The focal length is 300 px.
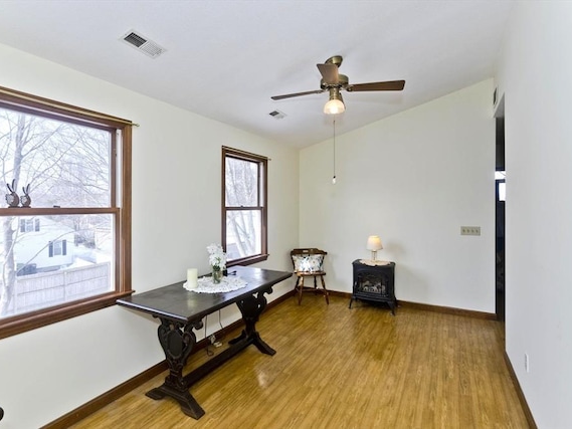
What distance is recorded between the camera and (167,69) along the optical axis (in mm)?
2337

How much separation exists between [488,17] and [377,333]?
3.32 metres

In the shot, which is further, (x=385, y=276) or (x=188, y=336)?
(x=385, y=276)

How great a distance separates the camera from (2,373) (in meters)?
1.77

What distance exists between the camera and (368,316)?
165 inches

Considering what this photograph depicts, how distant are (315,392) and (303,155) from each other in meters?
3.84

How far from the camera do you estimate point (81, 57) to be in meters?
2.00

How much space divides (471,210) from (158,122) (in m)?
4.05

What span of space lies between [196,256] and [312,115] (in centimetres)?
225

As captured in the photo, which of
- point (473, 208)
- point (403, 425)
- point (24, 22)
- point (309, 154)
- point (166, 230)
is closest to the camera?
point (24, 22)

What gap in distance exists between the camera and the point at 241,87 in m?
2.86

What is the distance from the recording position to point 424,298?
4.49 metres

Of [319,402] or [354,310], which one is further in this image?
[354,310]

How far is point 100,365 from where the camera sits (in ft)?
7.45

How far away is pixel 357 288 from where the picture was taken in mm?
4588

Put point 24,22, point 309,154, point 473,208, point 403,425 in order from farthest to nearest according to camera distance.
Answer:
point 309,154
point 473,208
point 403,425
point 24,22

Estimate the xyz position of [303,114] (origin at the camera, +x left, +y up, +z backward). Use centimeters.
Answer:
(-21, 126, -379)

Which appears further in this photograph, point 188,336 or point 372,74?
point 372,74

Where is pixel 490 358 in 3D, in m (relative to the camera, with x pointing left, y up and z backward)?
(-2.03, -1.44, -3.08)

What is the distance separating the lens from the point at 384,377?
8.96ft

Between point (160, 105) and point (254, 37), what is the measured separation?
1.15 m

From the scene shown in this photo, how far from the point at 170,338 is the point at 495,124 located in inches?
180

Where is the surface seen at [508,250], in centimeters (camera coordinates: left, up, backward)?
(-209, -34, -291)
